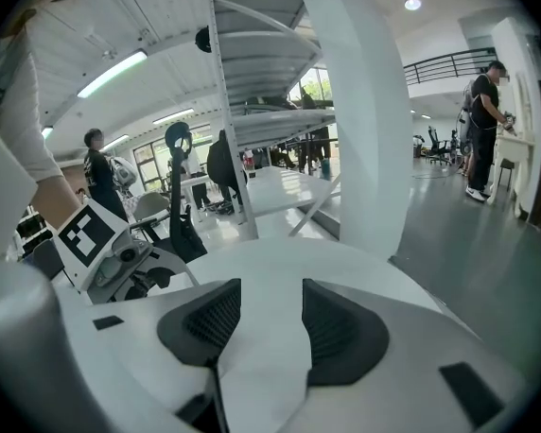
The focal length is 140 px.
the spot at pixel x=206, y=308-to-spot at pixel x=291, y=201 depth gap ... 629 millimeters.
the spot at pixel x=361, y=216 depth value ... 551 millimeters.
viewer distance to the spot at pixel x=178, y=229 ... 610 millimeters.
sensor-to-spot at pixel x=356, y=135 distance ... 433 millimeters.
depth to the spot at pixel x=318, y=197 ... 695 millimeters.
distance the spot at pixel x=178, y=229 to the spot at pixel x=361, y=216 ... 834 millimeters.
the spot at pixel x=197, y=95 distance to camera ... 2452 millimeters.
